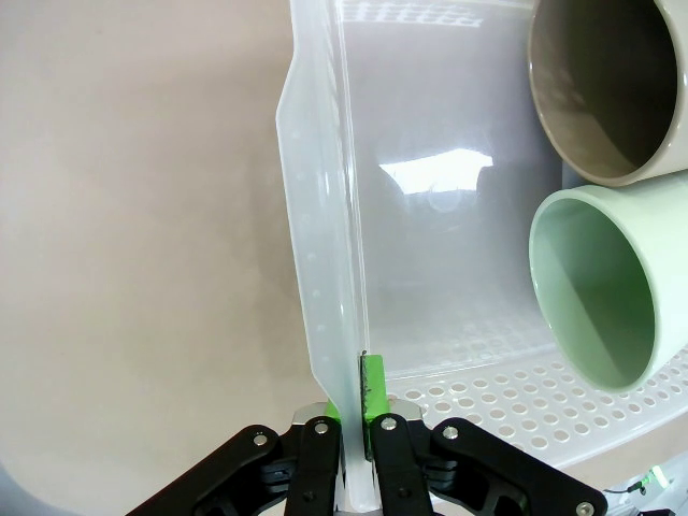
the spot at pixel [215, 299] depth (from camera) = 190 millimeters
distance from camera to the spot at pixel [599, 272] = 161 millimeters
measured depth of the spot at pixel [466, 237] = 193 millimeters
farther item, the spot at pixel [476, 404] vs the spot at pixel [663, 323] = The spot at pixel [476, 404]
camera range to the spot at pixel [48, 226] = 164 millimeters
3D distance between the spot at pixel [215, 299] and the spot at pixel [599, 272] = 193 millimeters
